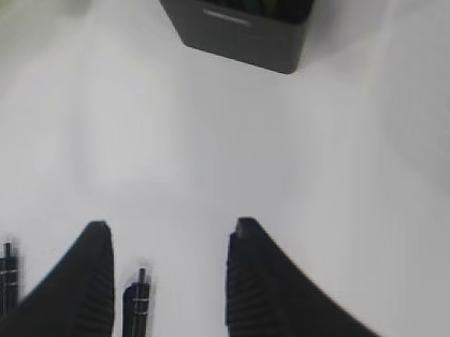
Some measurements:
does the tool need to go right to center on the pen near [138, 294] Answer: No.
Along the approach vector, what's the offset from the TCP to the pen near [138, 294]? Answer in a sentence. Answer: Along the gripper's pointing direction, the pen near [138, 294] lies ahead of the fingertips by 14.8 cm.
